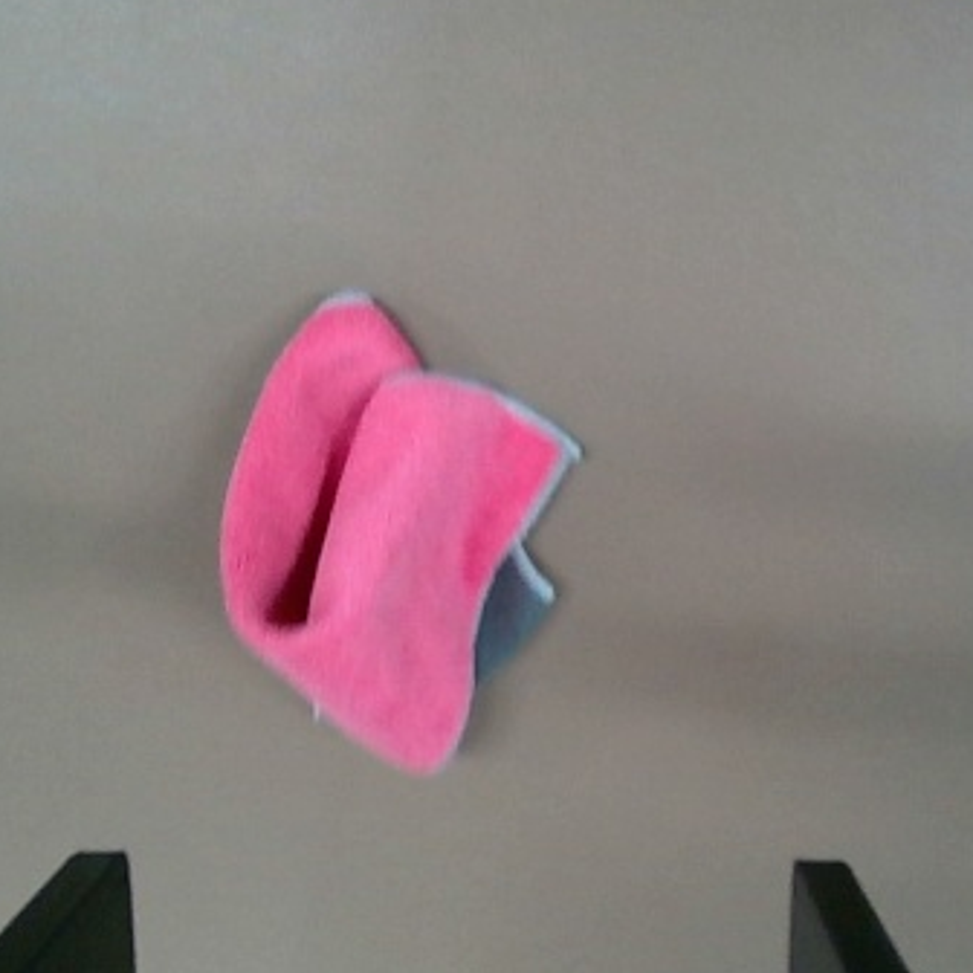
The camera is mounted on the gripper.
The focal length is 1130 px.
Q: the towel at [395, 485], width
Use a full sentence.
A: From the image, the width of the towel at [395, 485] is estimated at 13.8 cm.
